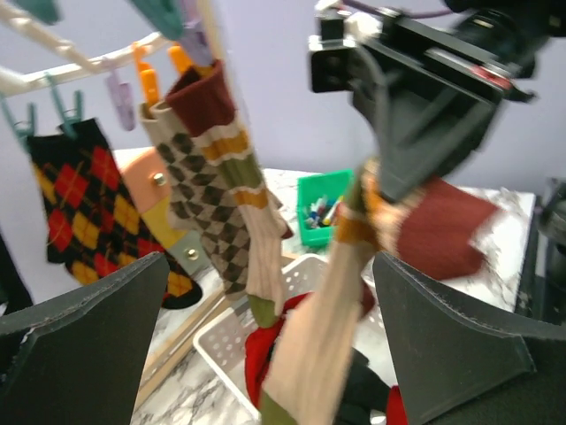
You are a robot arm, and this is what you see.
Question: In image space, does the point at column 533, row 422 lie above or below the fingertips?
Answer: below

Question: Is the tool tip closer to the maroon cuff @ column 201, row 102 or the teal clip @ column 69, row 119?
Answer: the maroon cuff

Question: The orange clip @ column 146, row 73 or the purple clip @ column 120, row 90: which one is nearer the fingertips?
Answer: the orange clip

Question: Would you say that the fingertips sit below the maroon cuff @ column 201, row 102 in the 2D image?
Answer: yes

